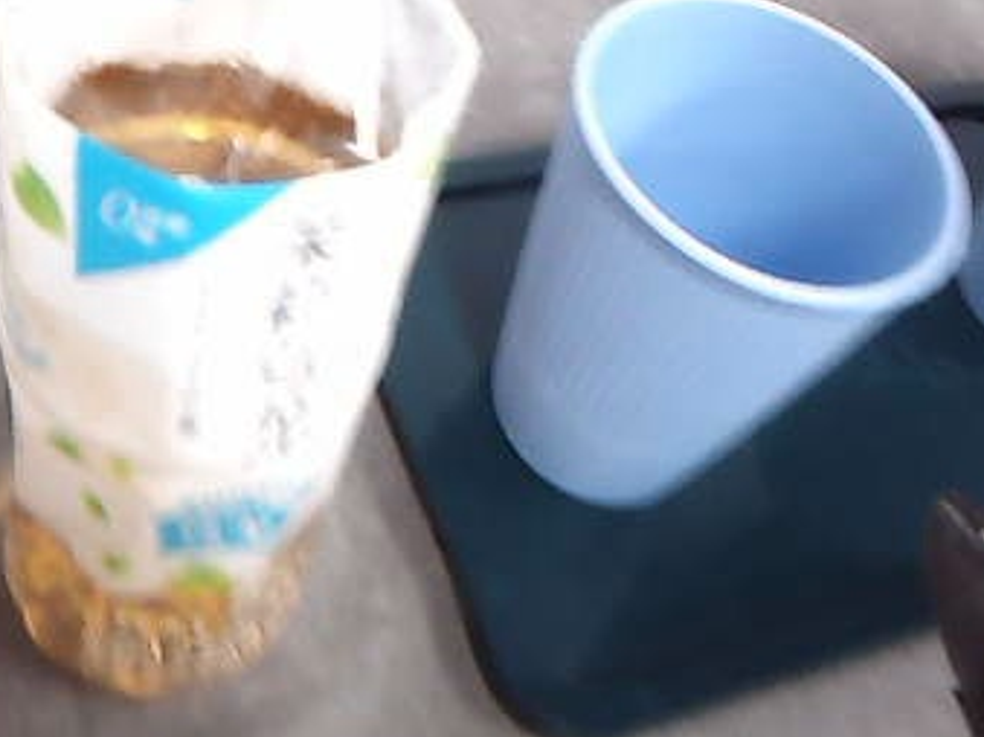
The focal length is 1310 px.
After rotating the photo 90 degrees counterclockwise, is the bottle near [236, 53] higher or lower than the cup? Lower.
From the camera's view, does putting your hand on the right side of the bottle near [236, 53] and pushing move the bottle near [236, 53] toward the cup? No.
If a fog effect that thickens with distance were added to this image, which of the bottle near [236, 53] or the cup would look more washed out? The cup.
